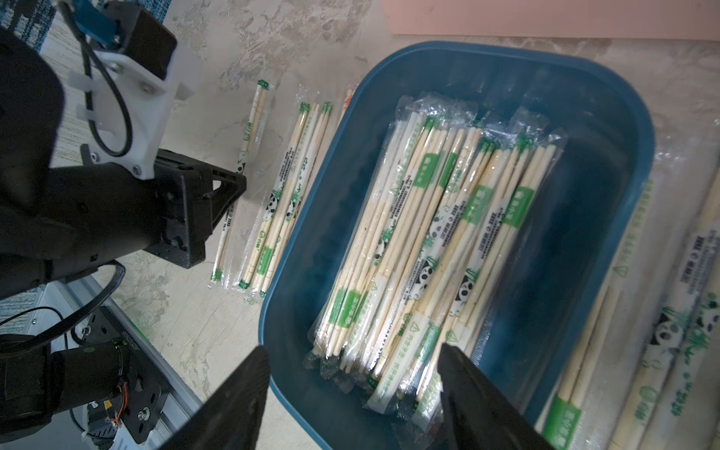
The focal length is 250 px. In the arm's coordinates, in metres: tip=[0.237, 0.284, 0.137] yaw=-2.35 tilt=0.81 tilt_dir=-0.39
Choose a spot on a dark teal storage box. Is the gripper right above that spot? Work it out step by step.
Dark teal storage box: at (581, 210)
Spot straight below the gripper: (407, 334)
Error right in the image ≈ 0.113 m
Error up in the image ≈ 0.074 m
Image right, in the arm's axes = (cos(yaw), sin(yaw)) = (cos(-2.35), sin(-2.35)) = (-0.703, -0.711)
Image up, in the arm's axes = (-sin(yaw), cos(yaw)) = (0.711, -0.703)
Move = error right * image right + error up * image up = 0.113 * (-0.703, -0.711) + 0.074 * (0.711, -0.703) = (-0.027, -0.132) m
New position = tip + move = (0.237, 0.284) + (-0.027, -0.132) = (0.210, 0.152) m
Length of the move = sqrt((-0.027)^2 + (-0.132)^2) = 0.135 m
Lined up (within 0.02 m)? 0.135 >= 0.02, so no
